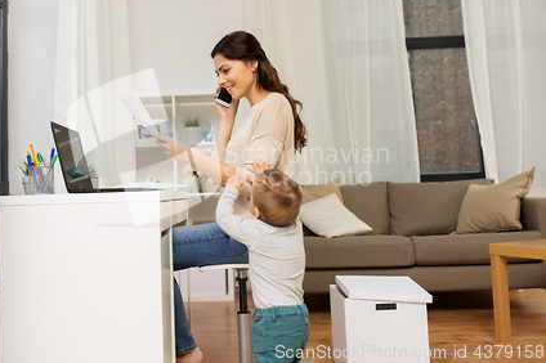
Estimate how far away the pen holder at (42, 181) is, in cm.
148.7
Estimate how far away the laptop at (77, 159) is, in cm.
149.2
